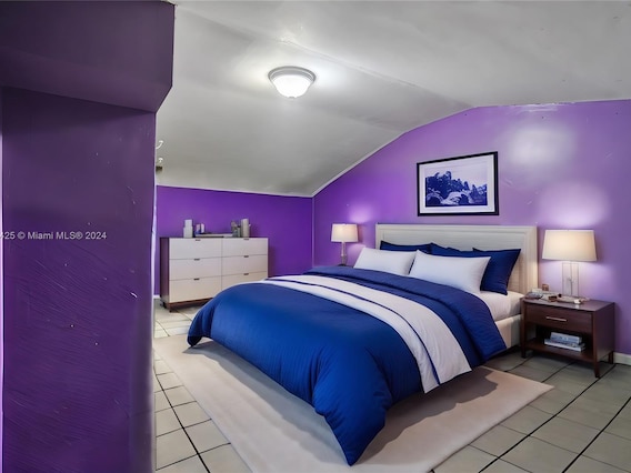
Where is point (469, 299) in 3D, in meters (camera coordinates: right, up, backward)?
(1.11, -0.45, -2.66)

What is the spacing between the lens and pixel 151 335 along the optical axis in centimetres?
135

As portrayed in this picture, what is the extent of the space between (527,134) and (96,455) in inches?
151

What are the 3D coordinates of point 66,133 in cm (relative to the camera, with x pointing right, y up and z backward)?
(-78, 32, -117)

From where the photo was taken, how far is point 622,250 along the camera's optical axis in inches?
112

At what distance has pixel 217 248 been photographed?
4.72m

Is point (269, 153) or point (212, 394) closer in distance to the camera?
point (212, 394)

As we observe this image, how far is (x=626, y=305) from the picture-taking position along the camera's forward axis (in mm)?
2863

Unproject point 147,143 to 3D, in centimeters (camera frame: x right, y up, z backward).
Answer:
(-59, 33, -131)

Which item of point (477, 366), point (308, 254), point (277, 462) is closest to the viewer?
point (277, 462)

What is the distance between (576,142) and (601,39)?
157 cm

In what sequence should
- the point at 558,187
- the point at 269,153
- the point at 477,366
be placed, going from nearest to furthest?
1. the point at 477,366
2. the point at 558,187
3. the point at 269,153

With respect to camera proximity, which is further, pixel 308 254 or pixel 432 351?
pixel 308 254

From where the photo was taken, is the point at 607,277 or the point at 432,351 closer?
the point at 432,351

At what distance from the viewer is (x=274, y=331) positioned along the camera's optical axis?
2.35 metres

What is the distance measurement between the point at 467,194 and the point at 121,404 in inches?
143

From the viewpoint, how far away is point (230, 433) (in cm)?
192

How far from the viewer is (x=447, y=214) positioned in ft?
13.4

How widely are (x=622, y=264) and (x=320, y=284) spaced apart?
7.79 feet

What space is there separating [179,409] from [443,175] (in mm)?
3381

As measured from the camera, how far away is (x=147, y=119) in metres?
1.31

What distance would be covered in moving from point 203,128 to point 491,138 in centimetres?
285

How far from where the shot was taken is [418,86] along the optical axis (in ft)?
9.87
